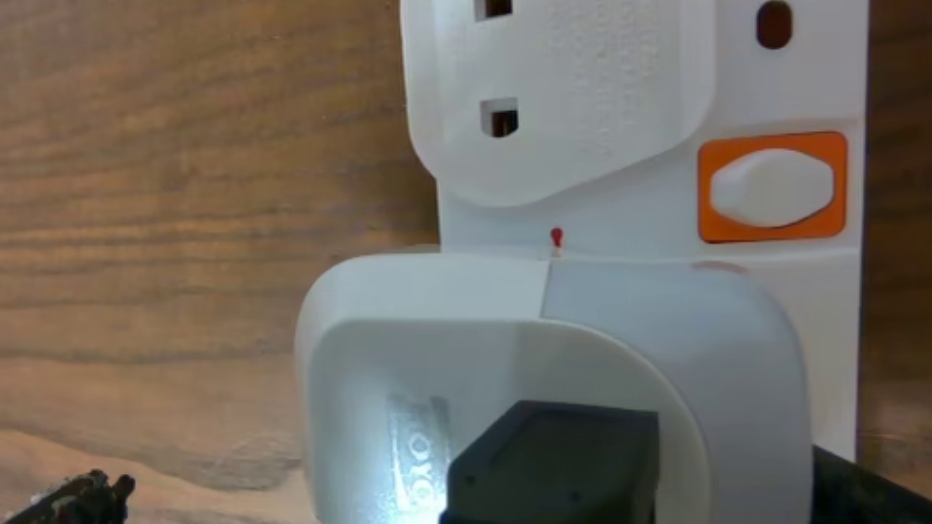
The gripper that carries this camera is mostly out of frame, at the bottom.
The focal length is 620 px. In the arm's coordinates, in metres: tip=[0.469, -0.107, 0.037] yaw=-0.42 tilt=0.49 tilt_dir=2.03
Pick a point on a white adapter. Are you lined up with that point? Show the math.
White adapter: pixel (374, 380)
Where the gripper would land: (406, 507)
Error right in the image ≈ -0.001 m
Error up in the image ≈ 0.022 m
Image right, in the arm's axes = (cos(yaw), sin(yaw)) = (cos(-0.42), sin(-0.42)) = (0.913, -0.408)
Image up, in the arm's axes = (-sin(yaw), cos(yaw)) = (0.408, 0.913)
Move = error right · image right + error up · image up = -0.001 · (0.913, -0.408) + 0.022 · (0.408, 0.913) = (0.008, 0.020) m
New position = tip + move = (0.469, -0.107) + (0.008, 0.020) = (0.477, -0.087) m
Distance to move = √(0.008² + 0.020²) = 0.022 m
Lined up (within 0.02 m)? 0.022 ≥ 0.02, so no
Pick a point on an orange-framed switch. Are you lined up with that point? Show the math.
Orange-framed switch: pixel (776, 189)
Where the gripper would land: (406, 507)
Error right in the image ≈ 0.050 m
Error up in the image ≈ 0.048 m
Image right, in the arm's axes = (cos(yaw), sin(yaw)) = (cos(-0.42), sin(-0.42)) = (0.913, -0.408)
Image up, in the arm's axes = (-sin(yaw), cos(yaw)) = (0.408, 0.913)
Move = error right · image right + error up · image up = 0.050 · (0.913, -0.408) + 0.048 · (0.408, 0.913) = (0.065, 0.023) m
New position = tip + move = (0.469, -0.107) + (0.065, 0.023) = (0.534, -0.084) m
Distance to move = √(0.065² + 0.023²) = 0.069 m
Lined up (within 0.02 m)? 0.069 ≥ 0.02, so no
